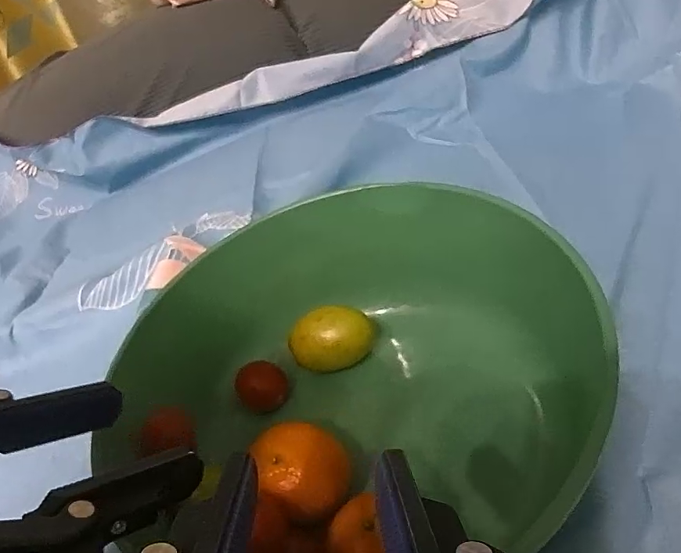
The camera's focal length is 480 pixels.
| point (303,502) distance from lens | 17.6 cm |
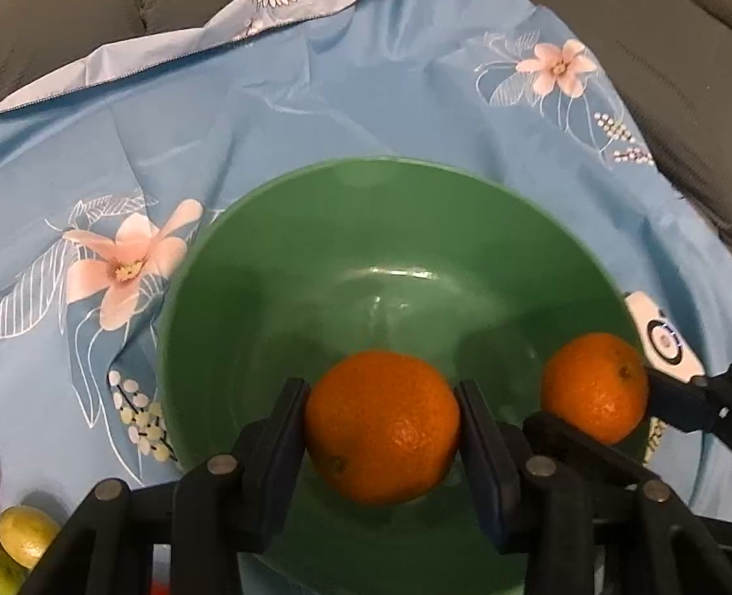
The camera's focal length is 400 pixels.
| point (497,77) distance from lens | 46.1 cm |
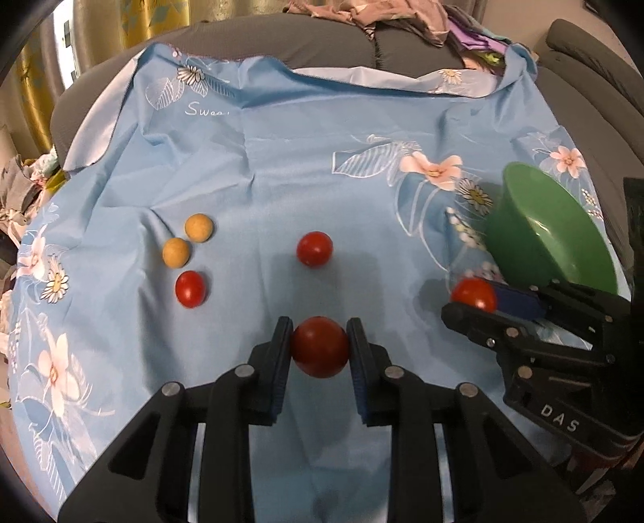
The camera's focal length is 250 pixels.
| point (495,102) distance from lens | 43.1 cm |
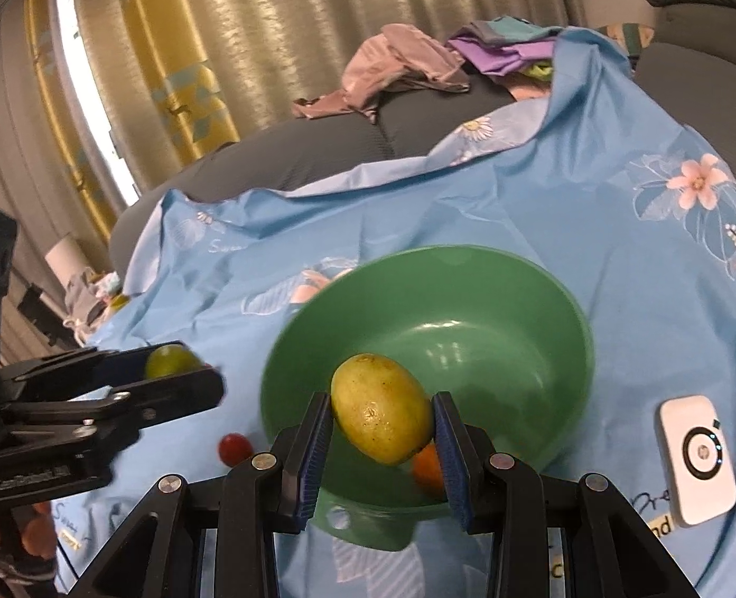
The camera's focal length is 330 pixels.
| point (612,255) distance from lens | 30.1 cm |
